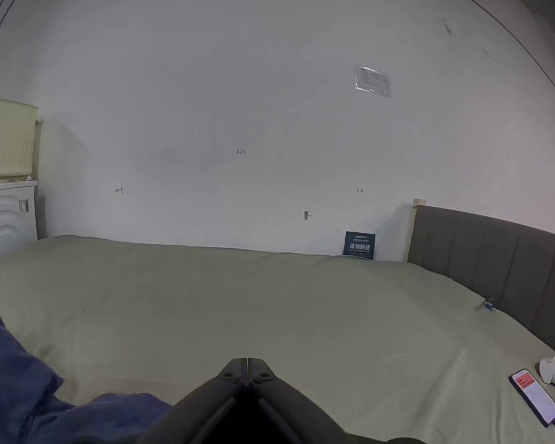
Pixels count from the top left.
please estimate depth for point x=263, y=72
103.3 cm.

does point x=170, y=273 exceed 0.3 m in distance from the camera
yes

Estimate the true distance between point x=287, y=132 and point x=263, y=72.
34.0 cm

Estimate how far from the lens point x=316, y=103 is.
Point x=316, y=103 sits about 107.9 cm away.

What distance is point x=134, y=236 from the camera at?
106.1 cm, roughly.

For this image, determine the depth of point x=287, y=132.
I'd estimate 108.5 cm.

